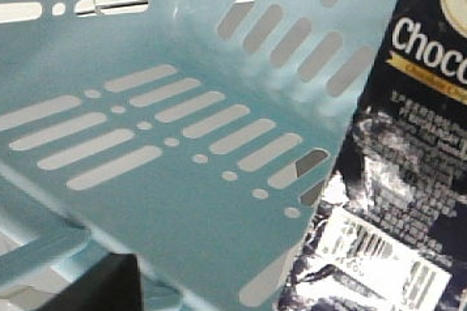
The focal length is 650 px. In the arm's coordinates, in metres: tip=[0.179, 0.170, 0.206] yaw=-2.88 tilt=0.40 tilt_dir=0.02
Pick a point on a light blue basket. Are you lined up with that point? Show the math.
Light blue basket: pixel (155, 107)
Going straight down, the gripper lands at: (380, 225)
Error right in the picture ≈ -0.150 m
Error up in the picture ≈ -0.013 m, after correcting for the viewing angle (in raw pixels, the point is above the landing spot)
Picture right, in the arm's axes = (cos(yaw), sin(yaw)) = (cos(-2.88), sin(-2.88)) = (-0.966, -0.259)
Picture up, in the arm's axes = (-sin(yaw), cos(yaw)) = (0.259, -0.966)
Move = error right × picture right + error up × picture up = -0.150 × (-0.966, -0.259) + (-0.013) × (0.259, -0.966) = (0.142, 0.051) m
New position = tip + move = (0.179, 0.170) + (0.142, 0.051) = (0.321, 0.221) m
Length of the move = √(0.142² + 0.051²) = 0.151 m
Lined up (within 0.02 m)? 0.151 ≥ 0.02, so no
